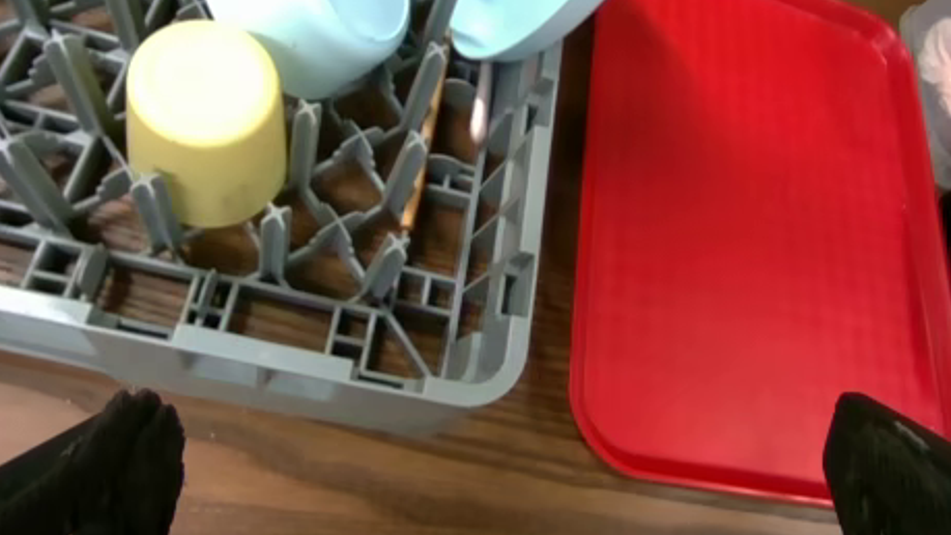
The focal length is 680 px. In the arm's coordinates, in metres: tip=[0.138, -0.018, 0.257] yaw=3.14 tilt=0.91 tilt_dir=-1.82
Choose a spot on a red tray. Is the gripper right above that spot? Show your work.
Red tray: at (767, 303)
Going straight down, the gripper lands at: (336, 470)
Gap right in the picture ≈ 0.272 m
Gap up in the picture ≈ 0.107 m
Picture right, in the arm's axes = (cos(yaw), sin(yaw)) = (cos(3.14), sin(3.14)) = (-1.000, 0.002)
Picture up, in the arm's axes = (-sin(yaw), cos(yaw)) = (-0.002, -1.000)
Move = gap right · picture right + gap up · picture up = 0.272 · (-1.000, 0.002) + 0.107 · (-0.002, -1.000) = (-0.272, -0.106) m
Goal = tip + move = (0.138, -0.018) + (-0.272, -0.106) = (-0.134, -0.124) m
Distance to move = √((-0.272)² + (-0.106)²) = 0.292 m
Lined up (within 0.02 m)? 0.292 ≥ 0.02, so no
